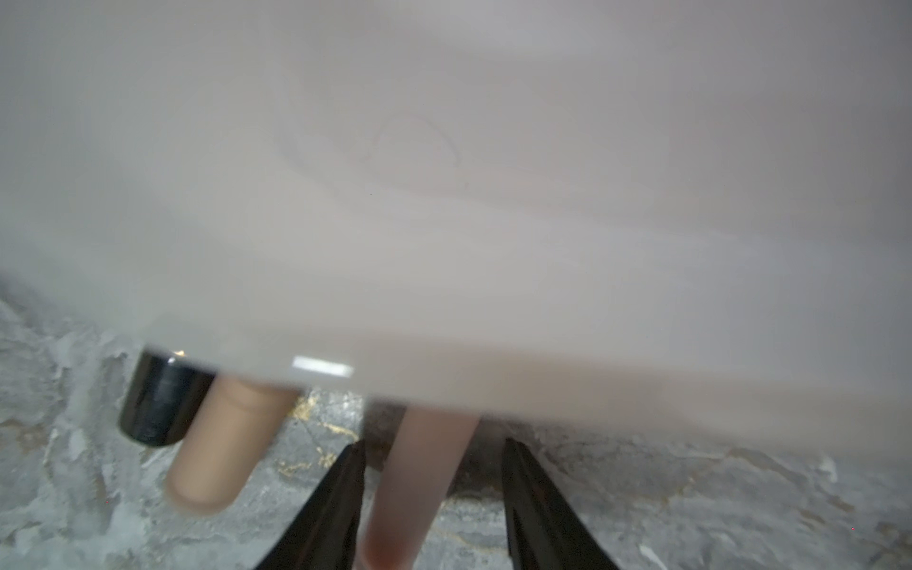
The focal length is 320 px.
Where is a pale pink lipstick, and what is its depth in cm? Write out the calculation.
Location: (419, 489)
Edges: (381, 477), (440, 503)
Span in pixels = sqrt((440 - 381)^2 + (503 - 477)^2) = 64 px
True span ≈ 1.8 cm
Distance = focal length * true span / span in pixels = 320 * 1.8 / 64 = 9.0 cm
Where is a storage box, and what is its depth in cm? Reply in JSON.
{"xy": [444, 196], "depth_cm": 8.6}
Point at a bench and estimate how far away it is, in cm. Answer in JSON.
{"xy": [690, 492], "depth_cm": 9.7}
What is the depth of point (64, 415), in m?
0.109
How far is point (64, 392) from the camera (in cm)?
10.8
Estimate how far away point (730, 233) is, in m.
0.085
